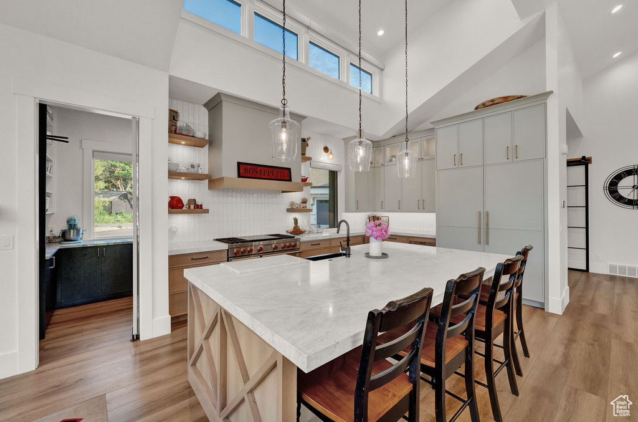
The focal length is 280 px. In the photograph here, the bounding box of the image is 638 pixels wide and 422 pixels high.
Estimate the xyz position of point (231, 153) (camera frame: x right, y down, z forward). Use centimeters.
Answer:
(-116, -76, 368)

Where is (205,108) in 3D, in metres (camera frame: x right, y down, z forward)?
(-1.59, -1.45, 3.92)

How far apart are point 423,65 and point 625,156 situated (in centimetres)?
406

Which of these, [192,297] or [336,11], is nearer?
[192,297]

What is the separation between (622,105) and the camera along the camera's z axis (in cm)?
504

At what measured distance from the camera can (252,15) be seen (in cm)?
367

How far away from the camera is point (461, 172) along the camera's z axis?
420 cm

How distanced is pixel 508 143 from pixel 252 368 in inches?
162

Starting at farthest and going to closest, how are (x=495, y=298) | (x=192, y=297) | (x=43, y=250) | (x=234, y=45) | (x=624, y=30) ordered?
(x=624, y=30) → (x=234, y=45) → (x=43, y=250) → (x=192, y=297) → (x=495, y=298)

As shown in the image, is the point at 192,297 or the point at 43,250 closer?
the point at 192,297

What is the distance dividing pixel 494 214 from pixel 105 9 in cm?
478

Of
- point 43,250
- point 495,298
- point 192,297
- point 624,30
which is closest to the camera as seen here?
point 495,298

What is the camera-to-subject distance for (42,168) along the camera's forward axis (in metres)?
2.40

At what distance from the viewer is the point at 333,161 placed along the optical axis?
5.57 metres

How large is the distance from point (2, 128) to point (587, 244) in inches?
331

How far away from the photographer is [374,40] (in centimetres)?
496

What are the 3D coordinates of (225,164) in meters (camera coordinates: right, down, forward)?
(-1.22, -0.60, 3.63)

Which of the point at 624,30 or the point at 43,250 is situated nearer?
the point at 43,250

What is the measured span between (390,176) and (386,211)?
700 mm

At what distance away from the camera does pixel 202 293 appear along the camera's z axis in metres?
1.81

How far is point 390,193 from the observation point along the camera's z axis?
5.51 m

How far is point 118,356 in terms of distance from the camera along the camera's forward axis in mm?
2428

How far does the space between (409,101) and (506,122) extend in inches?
67.1
